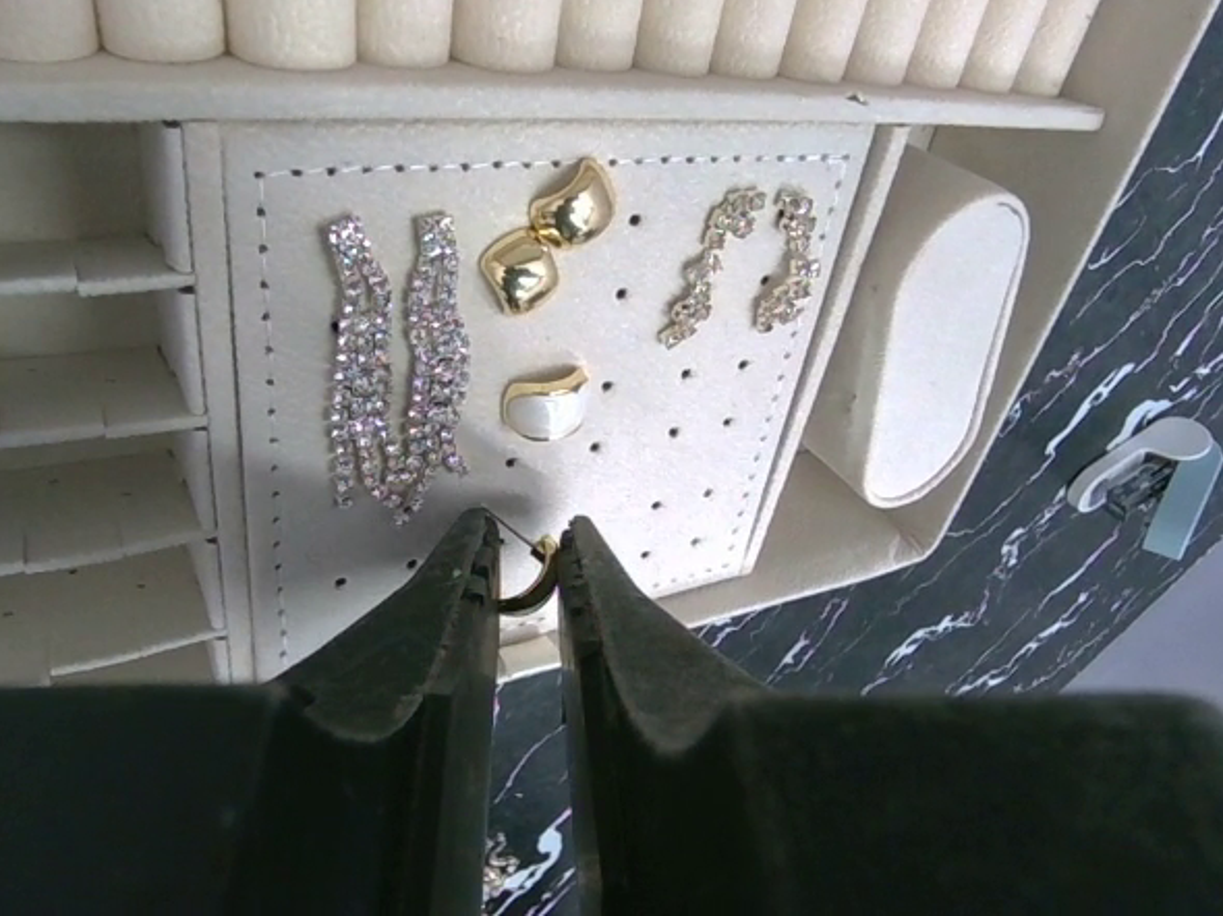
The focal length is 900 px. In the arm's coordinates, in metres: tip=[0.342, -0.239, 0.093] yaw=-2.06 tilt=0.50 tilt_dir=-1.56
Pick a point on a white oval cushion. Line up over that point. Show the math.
White oval cushion: at (894, 423)
Spot straight below the gripper: (514, 518)
Offset right in the picture ≈ 0.076 m
Offset up in the picture ≈ 0.001 m
Picture right, in the arm's axes = (cos(yaw), sin(yaw)) = (cos(-2.06), sin(-2.06)) = (-0.470, -0.883)
Picture up, in the arm's axes = (-sin(yaw), cos(yaw)) = (0.883, -0.470)
Move = offset right * picture right + offset up * picture up = 0.076 * (-0.470, -0.883) + 0.001 * (0.883, -0.470) = (-0.035, -0.068) m
Goal = tip + move = (0.342, -0.239) + (-0.035, -0.068) = (0.307, -0.307) m
Length of the move = sqrt((-0.035)^2 + (-0.068)^2) = 0.076 m
Lined up before moving (within 0.02 m)? 0.076 >= 0.02, so no
